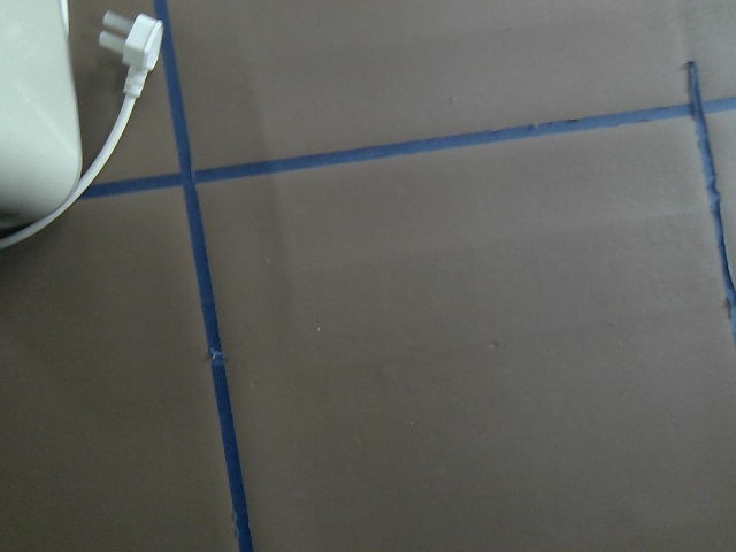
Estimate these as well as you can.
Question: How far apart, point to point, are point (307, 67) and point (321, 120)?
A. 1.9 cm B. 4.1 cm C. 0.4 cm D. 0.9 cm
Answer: B

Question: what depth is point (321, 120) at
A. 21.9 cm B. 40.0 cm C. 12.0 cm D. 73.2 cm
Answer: B

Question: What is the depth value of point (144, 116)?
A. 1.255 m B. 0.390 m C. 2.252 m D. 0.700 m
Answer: B

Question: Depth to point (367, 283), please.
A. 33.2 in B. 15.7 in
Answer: B

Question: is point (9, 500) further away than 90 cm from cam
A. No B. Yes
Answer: A

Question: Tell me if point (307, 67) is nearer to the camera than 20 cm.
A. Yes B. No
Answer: B

